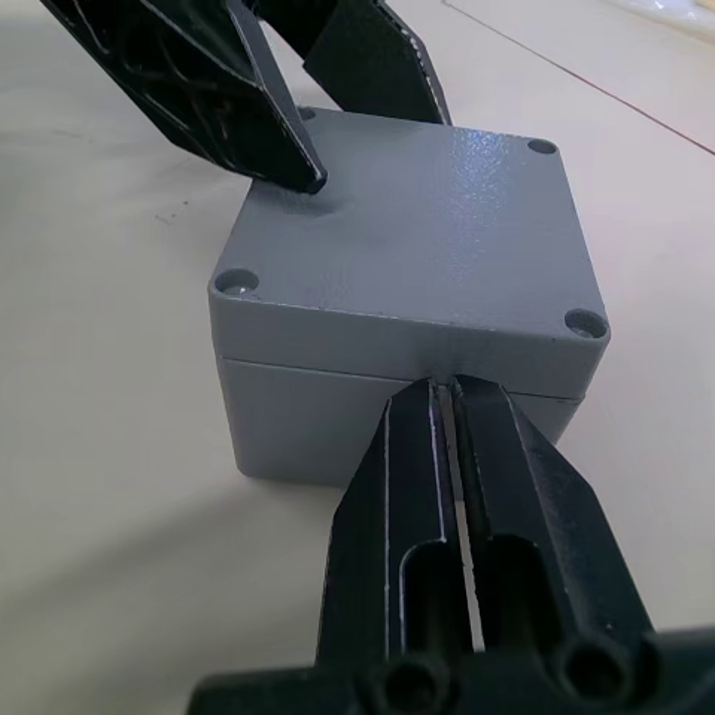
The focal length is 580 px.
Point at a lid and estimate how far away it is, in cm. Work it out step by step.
Location: (417, 222)
Edges: (232, 229), (593, 274)
Size in pixels = √((593 - 232)² + (274 - 229)²) = 364 px
Real size ≈ 6.7 cm
Distance = focal length × real size / size in pixels = 580 × 6.7 / 364 = 10.7 cm
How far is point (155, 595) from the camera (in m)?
0.109
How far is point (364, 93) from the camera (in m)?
0.164
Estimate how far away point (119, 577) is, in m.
0.110
